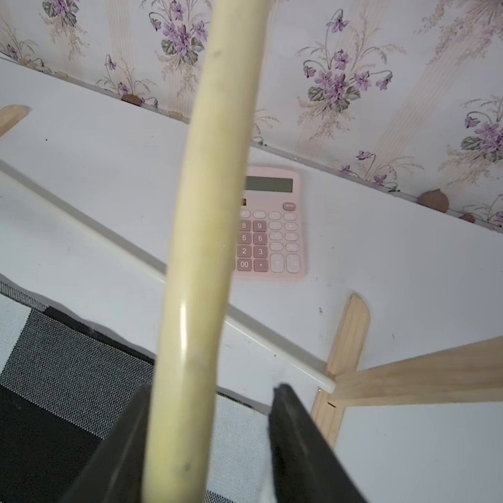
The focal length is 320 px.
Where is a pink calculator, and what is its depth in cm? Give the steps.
Pixel: (271, 237)
Opposite edges: (269, 280), (273, 168)
Apparent span = √((273 - 269)² + (280 - 168)²) = 112 px
True span ≈ 14.8 cm
Distance from the camera = focal length × true span / apparent span = 320 × 14.8 / 112 = 42.3 cm
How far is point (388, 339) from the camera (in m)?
0.405
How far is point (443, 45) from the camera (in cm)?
37.7
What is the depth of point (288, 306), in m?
0.416
